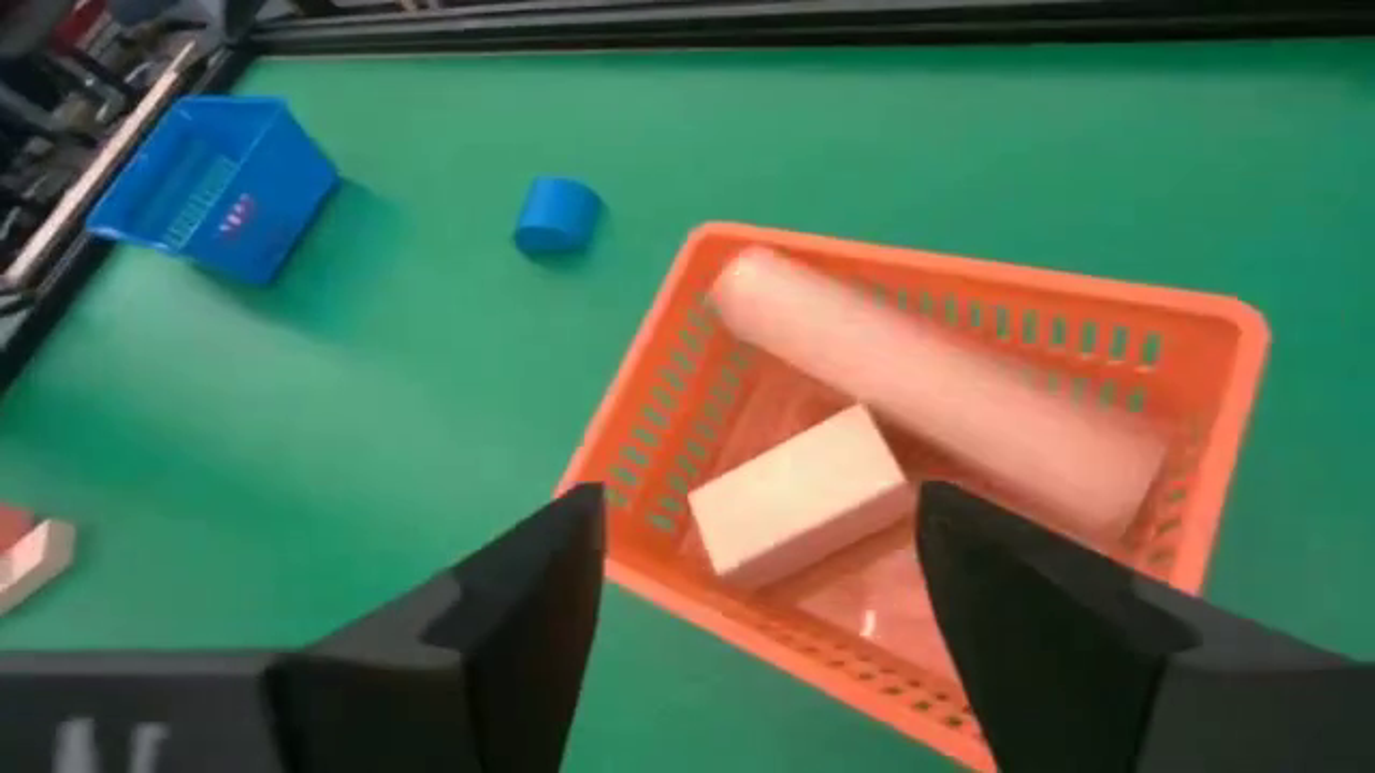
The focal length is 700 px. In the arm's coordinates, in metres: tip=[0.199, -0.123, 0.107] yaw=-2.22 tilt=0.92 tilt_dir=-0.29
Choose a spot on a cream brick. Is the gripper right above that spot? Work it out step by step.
Cream brick: pixel (800, 492)
Spot straight below the gripper: (891, 613)
Offset right in the image ≈ -0.017 m
Offset up in the image ≈ 0.030 m
Image right, in the arm's axes = (cos(yaw), sin(yaw)) = (cos(-2.22), sin(-2.22)) = (-0.605, -0.797)
Image up, in the arm's axes = (-sin(yaw), cos(yaw)) = (0.797, -0.605)
Move = offset right × image right + offset up × image up = -0.017 × (-0.605, -0.797) + 0.030 × (0.797, -0.605) = (0.034, -0.005) m
Goal = tip + move = (0.199, -0.123) + (0.034, -0.005) = (0.233, -0.128) m
Distance to move = √(0.034² + (-0.005)²) = 0.034 m
Lined up (within 0.02 m)? 0.034 ≥ 0.02, so no
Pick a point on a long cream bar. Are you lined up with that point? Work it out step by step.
Long cream bar: pixel (946, 383)
Spot straight below the gripper: (891, 613)
Offset right in the image ≈ 0.027 m
Offset up in the image ≈ 0.056 m
Image right, in the arm's axes = (cos(yaw), sin(yaw)) = (cos(-2.22), sin(-2.22)) = (-0.605, -0.797)
Image up, in the arm's axes = (-sin(yaw), cos(yaw)) = (0.797, -0.605)
Move = offset right × image right + offset up × image up = 0.027 × (-0.605, -0.797) + 0.056 × (0.797, -0.605) = (0.028, -0.055) m
Goal = tip + move = (0.199, -0.123) + (0.028, -0.055) = (0.227, -0.178) m
Distance to move = √(0.028² + (-0.055)²) = 0.062 m
Lined up (within 0.02 m)? 0.062 ≥ 0.02, so no
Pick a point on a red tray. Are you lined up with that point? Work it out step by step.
Red tray: pixel (710, 346)
Spot straight below the gripper: (891, 613)
Offset right in the image ≈ -0.043 m
Offset up in the image ≈ 0.084 m
Image right, in the arm's axes = (cos(yaw), sin(yaw)) = (cos(-2.22), sin(-2.22)) = (-0.605, -0.797)
Image up, in the arm's axes = (-sin(yaw), cos(yaw)) = (0.797, -0.605)
Move = offset right × image right + offset up × image up = -0.043 × (-0.605, -0.797) + 0.084 × (0.797, -0.605) = (0.093, -0.017) m
Goal = tip + move = (0.199, -0.123) + (0.093, -0.017) = (0.292, -0.140) m
Distance to move = √(0.093² + (-0.017)²) = 0.095 m
Lined up (within 0.02 m)? 0.095 ≥ 0.02, so no
